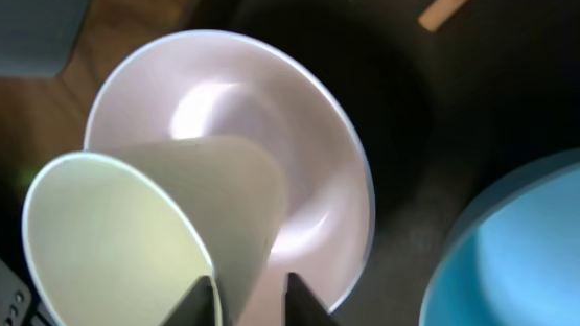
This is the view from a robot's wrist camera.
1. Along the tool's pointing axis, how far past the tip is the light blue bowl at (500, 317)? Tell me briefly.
Roughly 0.032 m.
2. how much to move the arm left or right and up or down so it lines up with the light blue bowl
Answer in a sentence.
Move 0.107 m right and 0.038 m down to align with the light blue bowl.
